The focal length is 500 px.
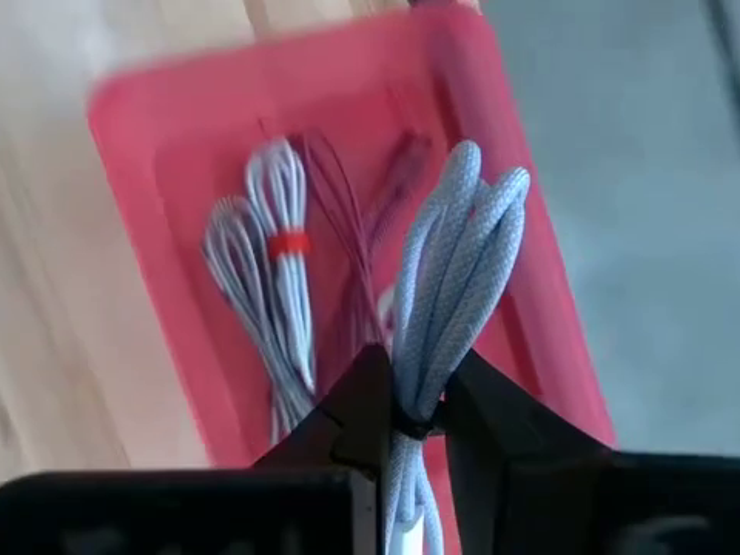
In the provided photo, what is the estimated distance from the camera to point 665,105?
53.26 inches

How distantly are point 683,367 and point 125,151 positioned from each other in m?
1.510

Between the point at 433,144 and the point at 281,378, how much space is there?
0.535 feet

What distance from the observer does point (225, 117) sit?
27.3cm

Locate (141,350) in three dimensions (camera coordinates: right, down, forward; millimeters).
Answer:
(-121, 39, 261)

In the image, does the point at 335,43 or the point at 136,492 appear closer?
the point at 136,492

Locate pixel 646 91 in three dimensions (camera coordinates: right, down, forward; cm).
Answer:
(73.4, -49.3, 133.8)

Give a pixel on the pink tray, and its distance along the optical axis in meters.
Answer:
(161, 99), 0.263 meters

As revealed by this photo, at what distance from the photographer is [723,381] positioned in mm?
1401

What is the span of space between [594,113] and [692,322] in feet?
2.066

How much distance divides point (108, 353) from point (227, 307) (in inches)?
2.54

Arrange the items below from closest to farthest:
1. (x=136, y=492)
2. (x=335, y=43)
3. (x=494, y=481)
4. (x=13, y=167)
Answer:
1. (x=136, y=492)
2. (x=494, y=481)
3. (x=13, y=167)
4. (x=335, y=43)

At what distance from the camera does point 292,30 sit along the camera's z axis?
28.3 centimetres

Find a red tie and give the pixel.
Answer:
[289, 244]

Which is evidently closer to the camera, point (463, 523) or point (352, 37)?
point (463, 523)

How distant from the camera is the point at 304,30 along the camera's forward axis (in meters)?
0.285

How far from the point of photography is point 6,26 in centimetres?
24.5

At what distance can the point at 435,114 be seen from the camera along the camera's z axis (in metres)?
0.303

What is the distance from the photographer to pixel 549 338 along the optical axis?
0.300m
